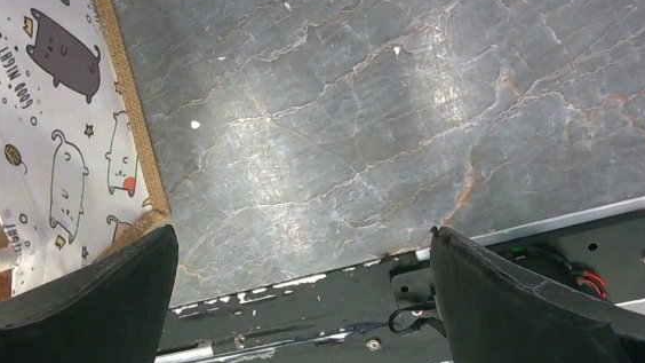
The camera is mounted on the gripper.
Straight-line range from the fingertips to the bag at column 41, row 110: 0.183 m.
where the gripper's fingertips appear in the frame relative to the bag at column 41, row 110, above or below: Below.
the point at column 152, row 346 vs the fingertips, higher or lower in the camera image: Lower.
